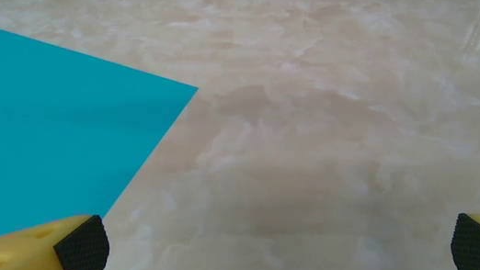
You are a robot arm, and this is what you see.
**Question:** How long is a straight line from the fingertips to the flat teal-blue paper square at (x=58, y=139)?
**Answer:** 7.4 in

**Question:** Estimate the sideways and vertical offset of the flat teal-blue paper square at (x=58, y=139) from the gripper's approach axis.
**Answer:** left: 5.4 in, down: 1.9 in

